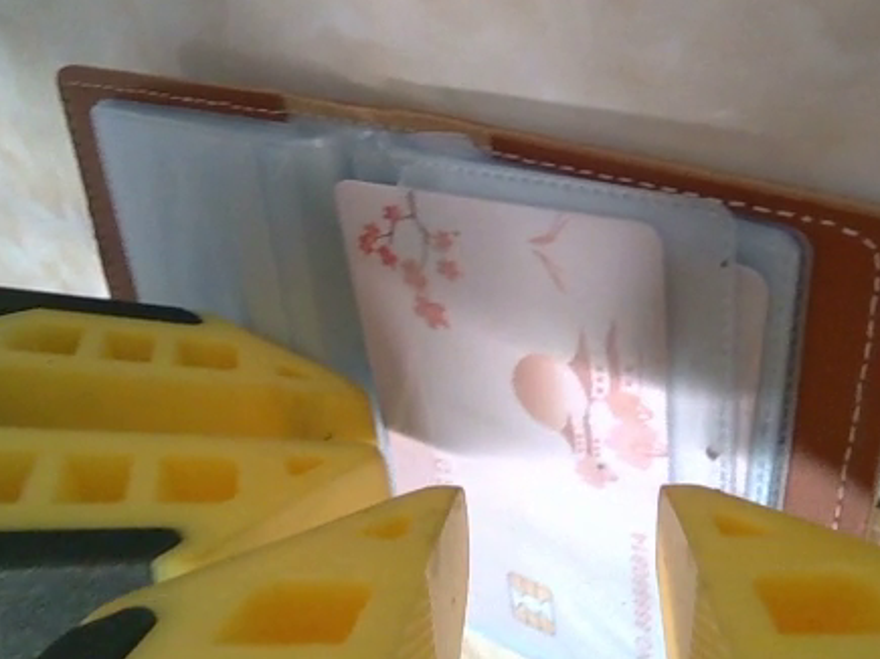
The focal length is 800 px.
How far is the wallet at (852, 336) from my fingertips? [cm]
4.0 cm.
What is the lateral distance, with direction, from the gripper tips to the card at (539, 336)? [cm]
0.3 cm to the left.
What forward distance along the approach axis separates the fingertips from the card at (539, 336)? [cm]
2.5 cm.
